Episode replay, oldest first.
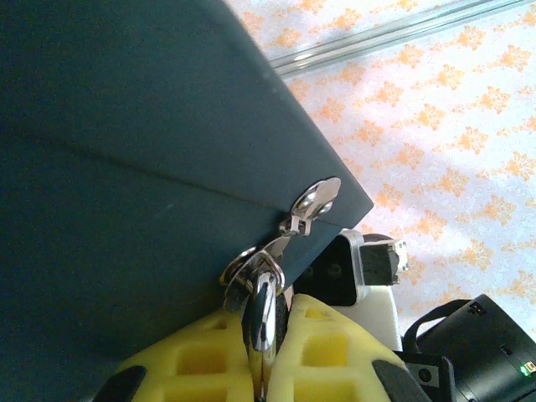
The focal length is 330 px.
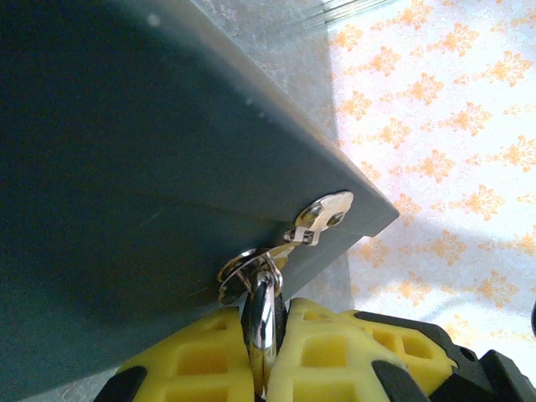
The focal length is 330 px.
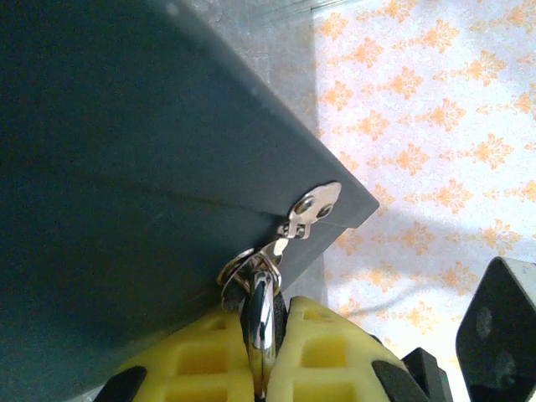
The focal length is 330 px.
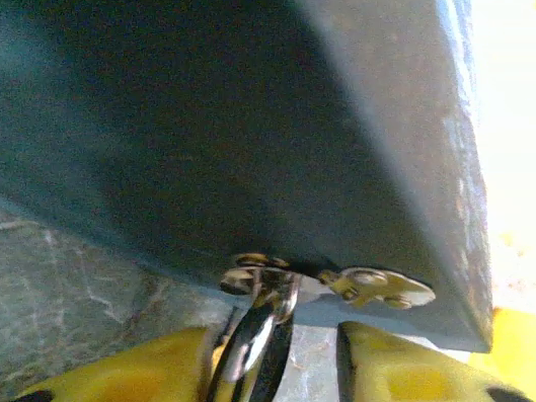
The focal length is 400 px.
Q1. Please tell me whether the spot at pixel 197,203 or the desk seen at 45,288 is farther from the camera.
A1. The desk seen at 45,288

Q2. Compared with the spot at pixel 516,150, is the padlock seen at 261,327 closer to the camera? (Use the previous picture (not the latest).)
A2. Yes

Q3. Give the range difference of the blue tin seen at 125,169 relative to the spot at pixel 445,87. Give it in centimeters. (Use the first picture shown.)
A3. -62.5 cm

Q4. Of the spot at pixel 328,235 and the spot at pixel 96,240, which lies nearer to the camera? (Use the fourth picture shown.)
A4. The spot at pixel 328,235

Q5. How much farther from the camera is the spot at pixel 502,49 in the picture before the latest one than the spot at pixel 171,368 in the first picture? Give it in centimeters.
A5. 48.0 cm

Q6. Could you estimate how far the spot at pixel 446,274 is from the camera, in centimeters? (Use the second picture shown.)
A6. 56.0 cm

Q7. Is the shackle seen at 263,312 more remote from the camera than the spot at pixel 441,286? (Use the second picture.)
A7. No

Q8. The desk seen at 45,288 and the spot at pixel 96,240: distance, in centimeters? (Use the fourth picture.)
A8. 1.4 cm

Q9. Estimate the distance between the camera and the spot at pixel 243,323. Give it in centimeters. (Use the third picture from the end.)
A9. 8.1 cm

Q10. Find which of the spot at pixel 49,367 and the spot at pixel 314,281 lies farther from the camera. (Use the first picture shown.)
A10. The spot at pixel 314,281

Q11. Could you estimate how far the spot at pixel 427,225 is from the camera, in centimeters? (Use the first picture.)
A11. 63.3 cm

